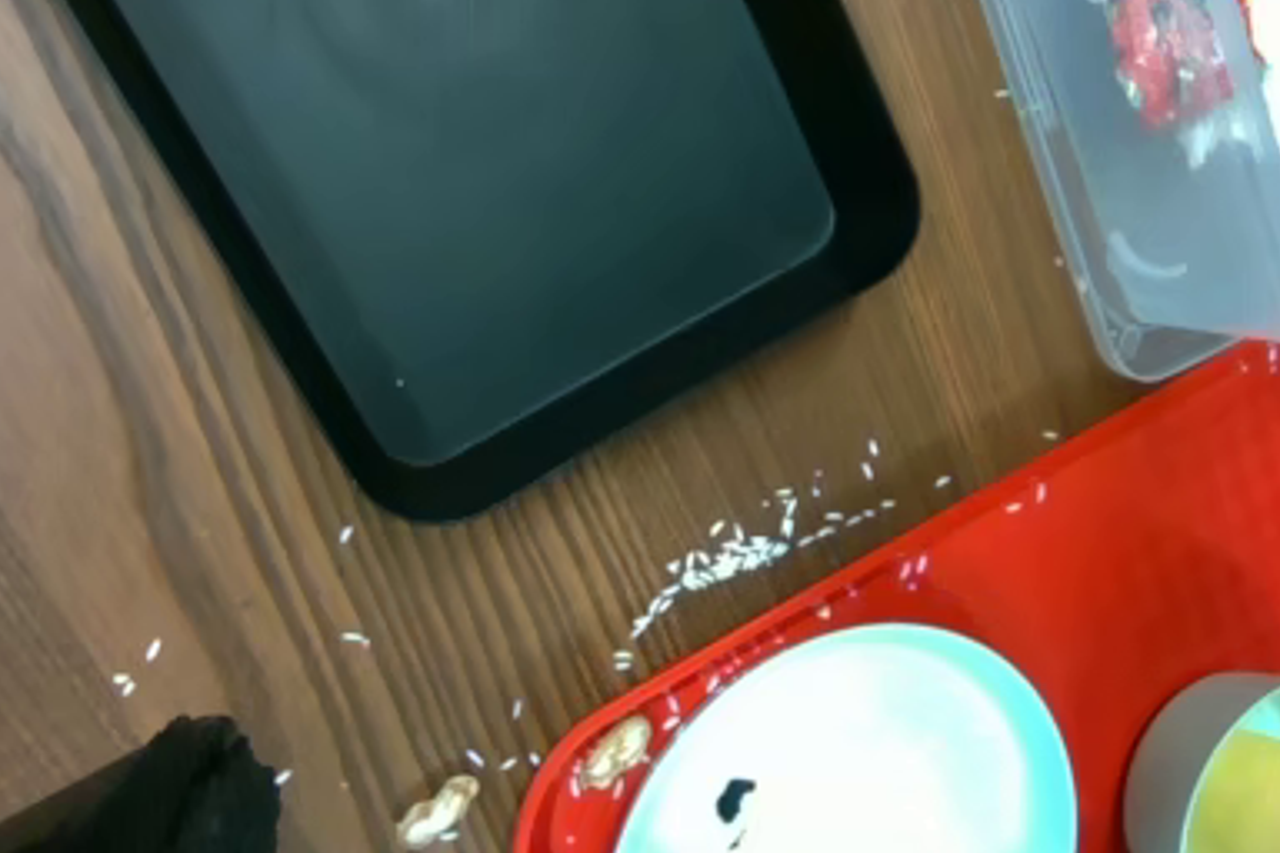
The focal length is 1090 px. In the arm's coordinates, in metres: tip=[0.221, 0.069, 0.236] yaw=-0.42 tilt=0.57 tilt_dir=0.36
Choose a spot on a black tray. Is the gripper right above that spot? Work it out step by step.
Black tray: pixel (471, 368)
Where the gripper would land: (433, 448)
Offset right in the image ≈ 0.011 m
Offset up in the image ≈ 0.024 m
Image right, in the arm's axes = (cos(yaw), sin(yaw)) = (cos(-0.42), sin(-0.42)) = (0.913, -0.408)
Image up, in the arm's axes = (-sin(yaw), cos(yaw)) = (0.408, 0.913)
Move = offset right × image right + offset up × image up = 0.011 × (0.913, -0.408) + 0.024 × (0.408, 0.913) = (0.020, 0.017) m
Goal = tip + move = (0.221, 0.069) + (0.020, 0.017) = (0.241, 0.086) m
Length of the move = √(0.020² + 0.017²) = 0.026 m
Lined up (within 0.02 m)? 0.026 ≥ 0.02, so no
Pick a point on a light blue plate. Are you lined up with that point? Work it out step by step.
Light blue plate: pixel (901, 834)
Where the gripper would land: (433, 448)
Offset right in the image ≈ 0.160 m
Offset up in the image ≈ -0.148 m
Image right, in the arm's axes = (cos(yaw), sin(yaw)) = (cos(-0.42), sin(-0.42)) = (0.913, -0.408)
Image up, in the arm's axes = (-sin(yaw), cos(yaw)) = (0.408, 0.913)
Move = offset right × image right + offset up × image up = 0.160 × (0.913, -0.408) + (-0.148) × (0.408, 0.913) = (0.086, -0.200) m
Goal = tip + move = (0.221, 0.069) + (0.086, -0.200) = (0.307, -0.131) m
Length of the move = √(0.086² + (-0.200)²) = 0.218 m
Lined up (within 0.02 m)? 0.218 ≥ 0.02, so no
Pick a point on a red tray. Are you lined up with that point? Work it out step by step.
Red tray: pixel (1198, 544)
Where the gripper would land: (433, 448)
Offset right in the image ≈ 0.305 m
Offset up in the image ≈ -0.053 m
Image right, in the arm's axes = (cos(yaw), sin(yaw)) = (cos(-0.42), sin(-0.42)) = (0.913, -0.408)
Image up, in the arm's axes = (-sin(yaw), cos(yaw)) = (0.408, 0.913)
Move = offset right × image right + offset up × image up = 0.305 × (0.913, -0.408) + (-0.053) × (0.408, 0.913) = (0.257, -0.173) m
Goal = tip + move = (0.221, 0.069) + (0.257, -0.173) = (0.478, -0.104) m
Length of the move = √(0.257² + (-0.173)²) = 0.310 m
Lined up (within 0.02 m)? 0.310 ≥ 0.02, so no
